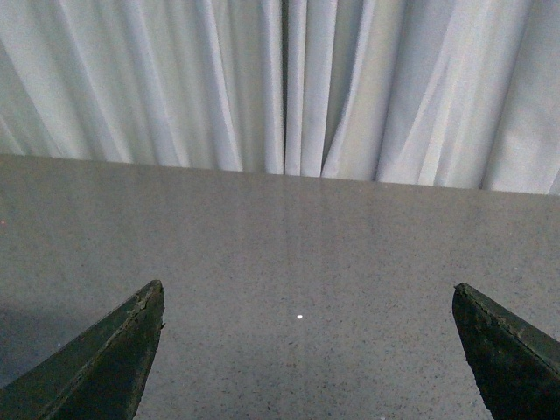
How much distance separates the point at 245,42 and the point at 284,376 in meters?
0.527

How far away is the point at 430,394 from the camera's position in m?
0.312

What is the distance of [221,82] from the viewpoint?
2.046ft

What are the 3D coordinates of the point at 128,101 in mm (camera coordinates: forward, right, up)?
(719, -316, 233)

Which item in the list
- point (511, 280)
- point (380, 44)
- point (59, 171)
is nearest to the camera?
point (511, 280)

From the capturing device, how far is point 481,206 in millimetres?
577

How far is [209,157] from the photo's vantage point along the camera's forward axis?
753 mm

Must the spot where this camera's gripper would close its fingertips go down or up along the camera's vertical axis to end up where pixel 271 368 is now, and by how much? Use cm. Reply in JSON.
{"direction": "down", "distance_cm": 12.9}

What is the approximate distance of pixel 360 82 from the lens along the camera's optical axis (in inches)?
22.40

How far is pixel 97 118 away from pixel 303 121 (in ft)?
1.463

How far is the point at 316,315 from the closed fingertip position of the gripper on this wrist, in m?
0.310

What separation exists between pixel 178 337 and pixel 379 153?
46.6 centimetres

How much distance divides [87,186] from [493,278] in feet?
2.346

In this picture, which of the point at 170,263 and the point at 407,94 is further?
the point at 407,94

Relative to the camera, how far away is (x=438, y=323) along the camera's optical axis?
0.378 metres

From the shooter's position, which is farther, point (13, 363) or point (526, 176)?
point (526, 176)

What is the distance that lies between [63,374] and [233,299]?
365mm

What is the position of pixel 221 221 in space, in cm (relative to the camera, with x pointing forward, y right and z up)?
(56.9, -9.5, -1.2)

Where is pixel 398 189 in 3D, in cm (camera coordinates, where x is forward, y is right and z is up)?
(63.9, 21.7, 4.5)

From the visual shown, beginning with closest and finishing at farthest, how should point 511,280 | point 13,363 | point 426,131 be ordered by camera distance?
point 13,363, point 511,280, point 426,131

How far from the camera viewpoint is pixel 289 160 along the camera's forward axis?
0.685 m

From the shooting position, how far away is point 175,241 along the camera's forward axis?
0.527 m

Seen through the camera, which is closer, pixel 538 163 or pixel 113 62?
pixel 538 163

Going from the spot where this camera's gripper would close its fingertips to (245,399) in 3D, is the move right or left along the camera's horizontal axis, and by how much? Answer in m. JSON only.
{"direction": "left", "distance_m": 0.039}

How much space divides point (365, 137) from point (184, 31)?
1.235ft

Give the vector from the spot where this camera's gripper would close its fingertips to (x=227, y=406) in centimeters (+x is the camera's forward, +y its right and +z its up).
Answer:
(20.8, -5.5, -14.9)

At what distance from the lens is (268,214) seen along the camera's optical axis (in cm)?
58.3
